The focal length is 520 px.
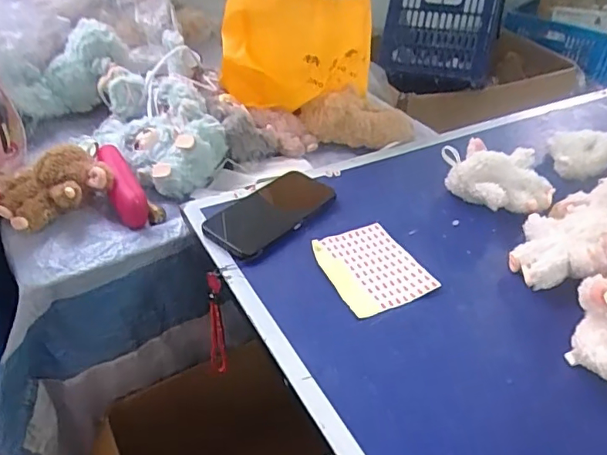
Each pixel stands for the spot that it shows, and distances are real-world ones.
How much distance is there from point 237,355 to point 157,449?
6.50 inches

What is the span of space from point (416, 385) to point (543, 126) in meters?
0.595

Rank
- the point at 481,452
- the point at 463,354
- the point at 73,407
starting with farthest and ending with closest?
the point at 73,407 > the point at 463,354 > the point at 481,452

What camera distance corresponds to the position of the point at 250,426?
712mm

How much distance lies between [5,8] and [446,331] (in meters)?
0.766

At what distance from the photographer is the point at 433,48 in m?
1.645

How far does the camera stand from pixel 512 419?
0.435 meters

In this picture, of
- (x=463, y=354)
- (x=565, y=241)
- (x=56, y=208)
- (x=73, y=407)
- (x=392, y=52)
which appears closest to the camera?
(x=463, y=354)

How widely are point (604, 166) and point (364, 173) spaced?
32.5cm

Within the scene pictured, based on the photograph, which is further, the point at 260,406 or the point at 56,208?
the point at 260,406

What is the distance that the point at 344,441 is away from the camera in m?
0.411

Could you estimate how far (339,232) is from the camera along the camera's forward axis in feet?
2.011

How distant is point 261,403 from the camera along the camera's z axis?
0.714 meters

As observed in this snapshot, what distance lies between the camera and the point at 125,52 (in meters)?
0.815

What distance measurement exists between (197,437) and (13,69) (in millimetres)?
580

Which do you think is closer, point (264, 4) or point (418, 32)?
point (264, 4)

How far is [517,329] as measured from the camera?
51.2 cm

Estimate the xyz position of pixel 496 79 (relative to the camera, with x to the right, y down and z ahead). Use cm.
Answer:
(65.1, -50.2, 176.6)

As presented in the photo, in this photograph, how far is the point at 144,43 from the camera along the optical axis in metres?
0.857

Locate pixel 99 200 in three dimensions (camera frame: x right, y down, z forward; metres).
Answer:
(-0.259, -0.035, 0.659)

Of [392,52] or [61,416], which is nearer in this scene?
[61,416]

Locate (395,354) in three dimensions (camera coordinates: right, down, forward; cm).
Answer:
(8.4, 11.6, 47.5)

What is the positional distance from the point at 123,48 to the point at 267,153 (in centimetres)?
28.3
